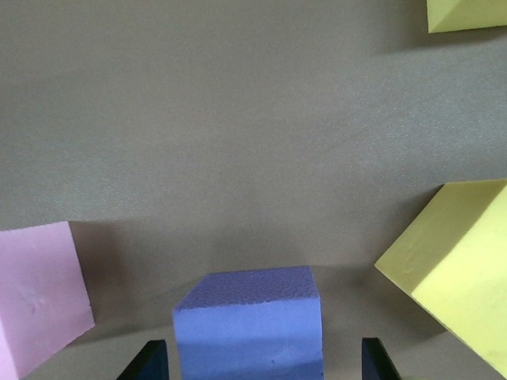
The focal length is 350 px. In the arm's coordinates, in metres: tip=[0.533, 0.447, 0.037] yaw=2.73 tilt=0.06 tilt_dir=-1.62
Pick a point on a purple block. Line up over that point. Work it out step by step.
Purple block: pixel (249, 363)
Where the gripper would land: (264, 347)
Gap right in the picture: about -0.003 m
Gap up in the picture: about 0.005 m (measured parallel to the ground, though from here the point appears below the landing spot)
Picture right, in the arm's axes = (cos(yaw), sin(yaw)) = (cos(2.73), sin(2.73)) = (-0.916, 0.400)
Picture up, in the arm's axes = (-sin(yaw), cos(yaw)) = (-0.400, -0.916)
Move = gap right * picture right + gap up * picture up = -0.003 * (-0.916, 0.400) + 0.005 * (-0.400, -0.916) = (0.001, -0.006) m
Target = tip + move = (0.533, 0.447) + (0.001, -0.006) = (0.534, 0.441) m
Length of the move = sqrt(0.001^2 + (-0.006)^2) = 0.006 m
Already lined up (within 0.02 m)? 0.006 < 0.02, so yes
